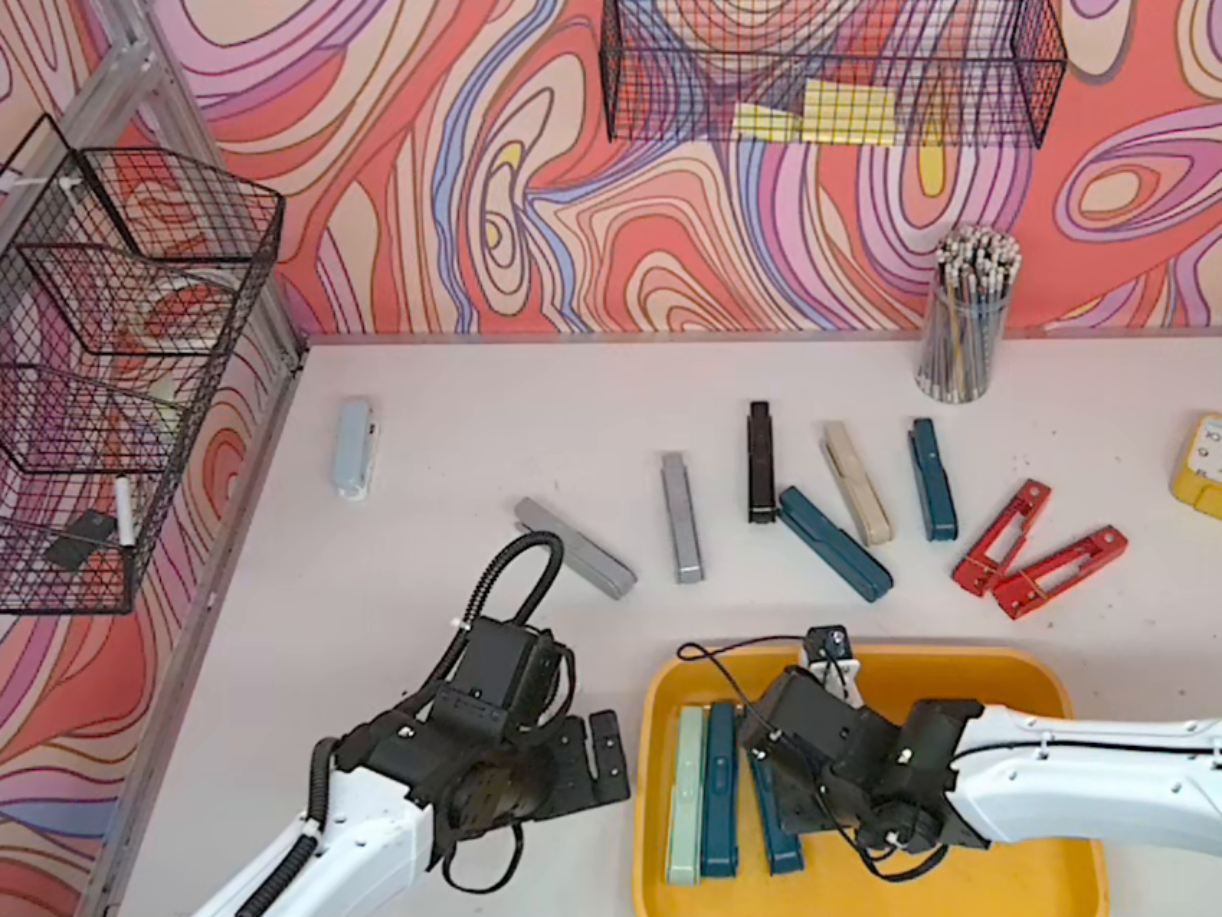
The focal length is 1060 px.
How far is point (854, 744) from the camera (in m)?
0.670
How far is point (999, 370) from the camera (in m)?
1.194
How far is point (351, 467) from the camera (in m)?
1.075
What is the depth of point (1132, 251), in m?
1.166
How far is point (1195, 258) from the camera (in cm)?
120.3
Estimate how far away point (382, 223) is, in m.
1.146
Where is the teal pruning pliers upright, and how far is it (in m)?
(940, 518), 1.036 m
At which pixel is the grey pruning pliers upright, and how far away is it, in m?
(680, 504), 1.051 m
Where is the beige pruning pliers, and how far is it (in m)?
(874, 517), 1.036 m
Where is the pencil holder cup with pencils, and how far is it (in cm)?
(963, 346), 111.2 cm
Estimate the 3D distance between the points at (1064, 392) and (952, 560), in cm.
27.3
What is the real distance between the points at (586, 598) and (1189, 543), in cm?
59.9
